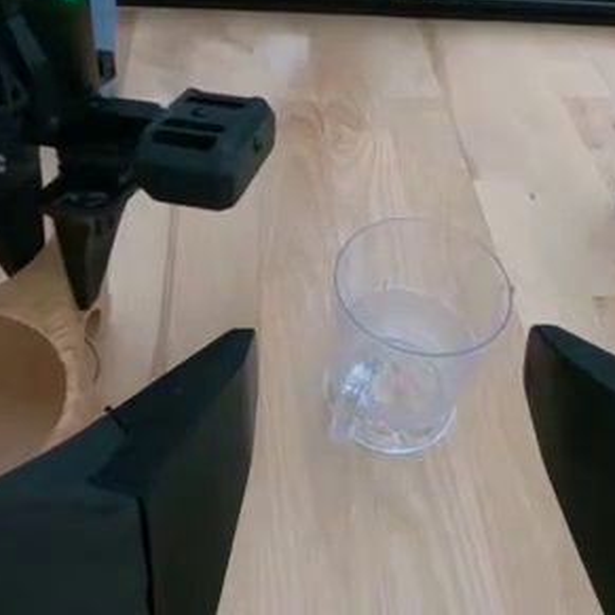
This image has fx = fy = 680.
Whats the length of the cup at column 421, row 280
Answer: Roughly 0.104 m
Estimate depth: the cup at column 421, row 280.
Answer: Roughly 0.307 m
